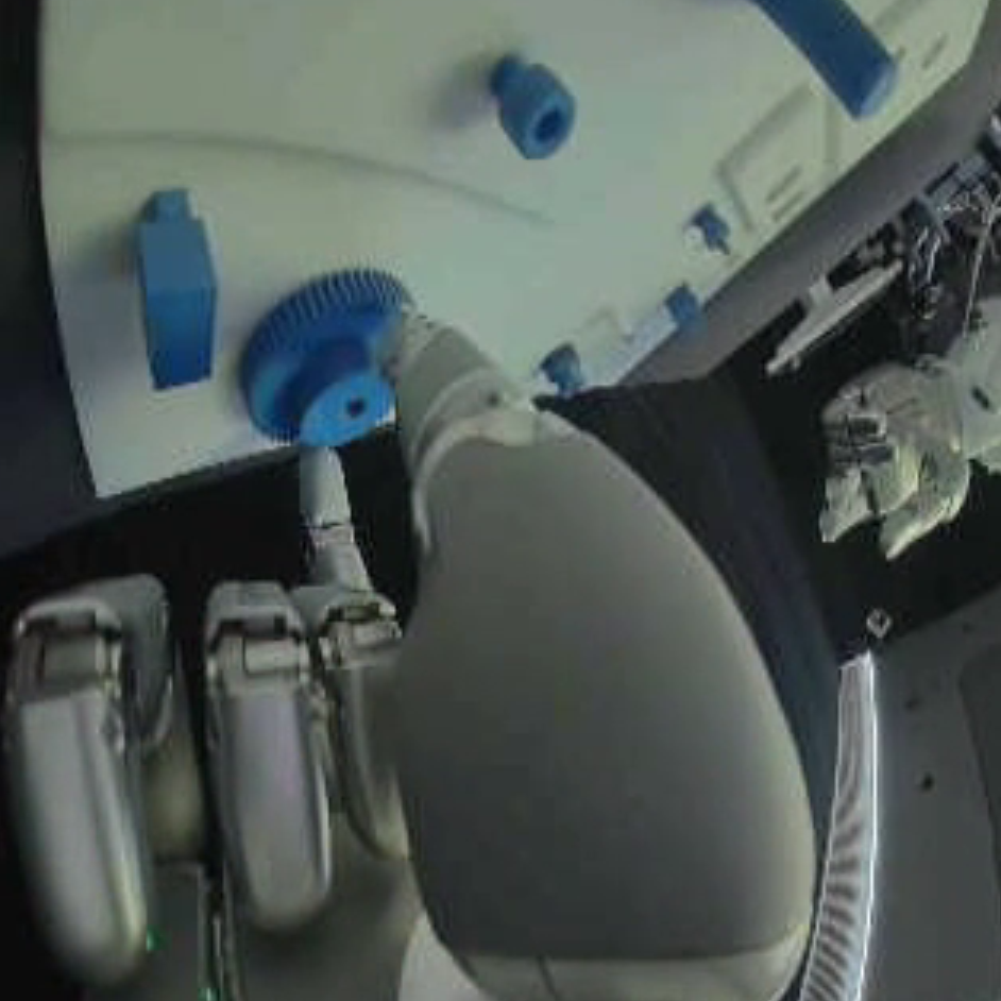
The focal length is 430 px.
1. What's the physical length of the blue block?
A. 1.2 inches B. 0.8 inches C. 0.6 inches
A
